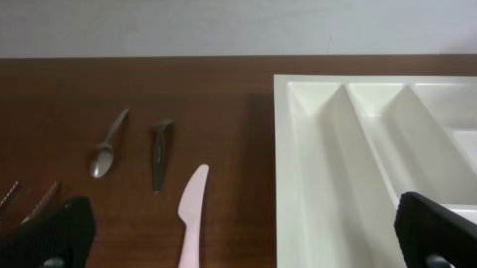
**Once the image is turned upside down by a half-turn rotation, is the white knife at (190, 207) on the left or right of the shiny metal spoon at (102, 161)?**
left

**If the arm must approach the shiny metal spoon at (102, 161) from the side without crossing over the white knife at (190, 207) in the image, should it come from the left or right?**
left

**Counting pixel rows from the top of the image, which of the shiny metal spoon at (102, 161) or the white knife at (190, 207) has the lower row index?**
the shiny metal spoon

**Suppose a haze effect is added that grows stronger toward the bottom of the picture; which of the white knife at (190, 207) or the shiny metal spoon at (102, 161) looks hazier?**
the white knife

